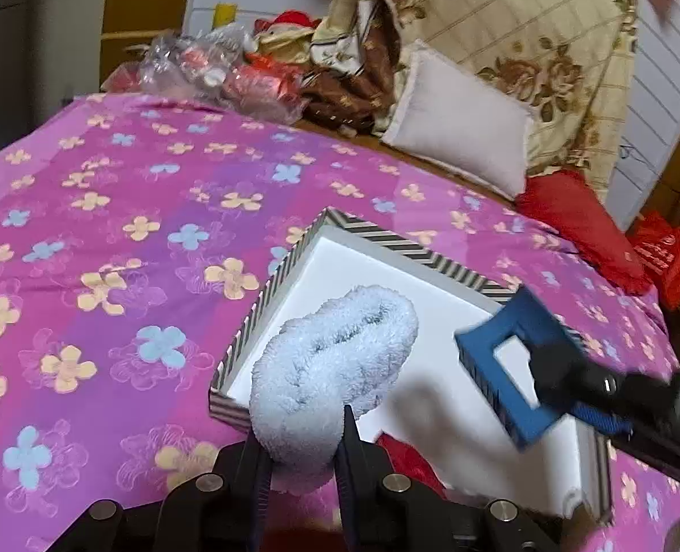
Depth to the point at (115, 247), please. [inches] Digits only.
10.9
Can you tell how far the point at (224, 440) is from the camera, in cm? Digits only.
18.7
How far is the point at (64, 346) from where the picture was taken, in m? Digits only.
0.191
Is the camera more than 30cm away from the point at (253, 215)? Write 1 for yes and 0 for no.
1
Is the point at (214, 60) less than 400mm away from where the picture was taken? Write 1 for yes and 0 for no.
0
